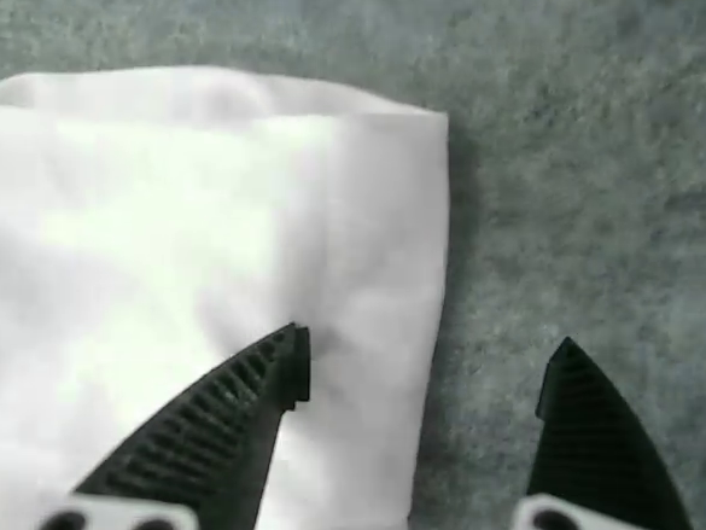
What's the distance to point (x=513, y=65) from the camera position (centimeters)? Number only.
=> 12.5
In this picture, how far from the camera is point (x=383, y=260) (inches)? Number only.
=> 5.2
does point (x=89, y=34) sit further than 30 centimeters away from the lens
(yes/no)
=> No.
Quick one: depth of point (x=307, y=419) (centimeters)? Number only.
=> 14.4
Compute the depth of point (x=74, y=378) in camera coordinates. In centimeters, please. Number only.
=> 15.3
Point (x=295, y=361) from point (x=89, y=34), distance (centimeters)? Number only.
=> 10.2
